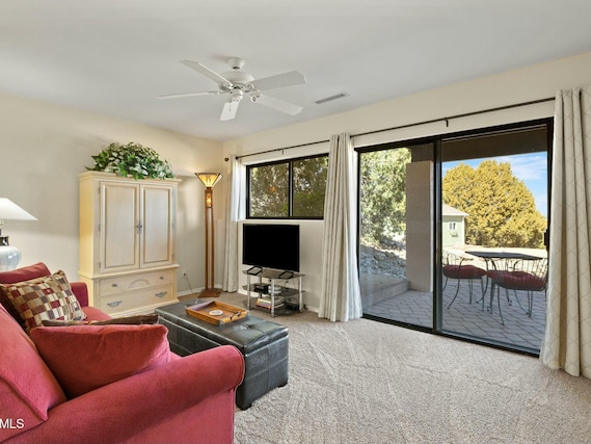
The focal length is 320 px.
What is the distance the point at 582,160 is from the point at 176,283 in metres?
4.45

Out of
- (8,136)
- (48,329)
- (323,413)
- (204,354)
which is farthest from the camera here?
(8,136)

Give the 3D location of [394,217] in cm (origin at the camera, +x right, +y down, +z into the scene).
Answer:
(115, -5, 383)

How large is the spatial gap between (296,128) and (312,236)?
1.52 m

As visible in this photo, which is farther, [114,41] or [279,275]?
[279,275]

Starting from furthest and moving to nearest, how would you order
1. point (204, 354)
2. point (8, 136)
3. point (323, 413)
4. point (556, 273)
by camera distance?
point (8, 136) > point (556, 273) > point (323, 413) > point (204, 354)

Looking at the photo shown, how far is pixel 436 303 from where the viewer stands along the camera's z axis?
3.48 metres

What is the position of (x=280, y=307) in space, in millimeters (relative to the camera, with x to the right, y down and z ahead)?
(-196, 1109, 4195)

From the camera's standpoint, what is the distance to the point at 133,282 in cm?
390

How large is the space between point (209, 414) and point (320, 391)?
1.18m

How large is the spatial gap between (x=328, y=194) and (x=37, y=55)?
3.08 m

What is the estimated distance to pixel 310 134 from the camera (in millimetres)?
4368

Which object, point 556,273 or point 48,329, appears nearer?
point 48,329

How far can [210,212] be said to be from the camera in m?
5.13

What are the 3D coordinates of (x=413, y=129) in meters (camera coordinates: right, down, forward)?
(1.27, -0.99, 3.53)

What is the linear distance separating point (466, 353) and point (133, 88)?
13.4 ft

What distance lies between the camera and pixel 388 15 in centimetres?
213

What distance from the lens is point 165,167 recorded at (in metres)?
4.14

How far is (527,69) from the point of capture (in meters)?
2.89

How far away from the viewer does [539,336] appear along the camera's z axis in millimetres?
3051

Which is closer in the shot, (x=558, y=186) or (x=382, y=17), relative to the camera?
(x=382, y=17)

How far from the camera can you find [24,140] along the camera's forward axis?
340 centimetres

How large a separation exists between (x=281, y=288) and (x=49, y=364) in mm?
3368
